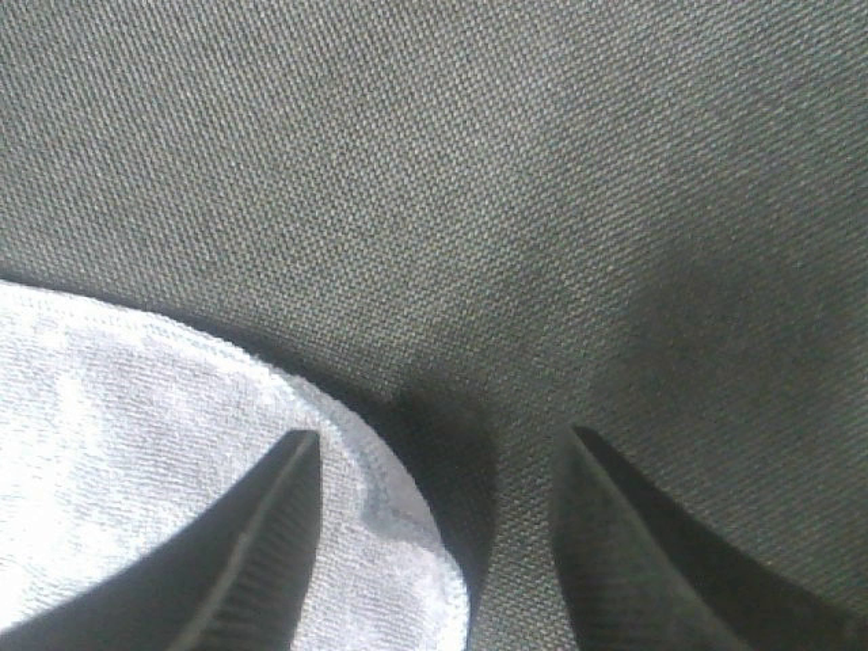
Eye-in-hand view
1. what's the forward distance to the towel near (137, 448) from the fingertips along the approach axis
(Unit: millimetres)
47
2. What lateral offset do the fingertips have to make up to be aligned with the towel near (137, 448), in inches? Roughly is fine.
left: 3
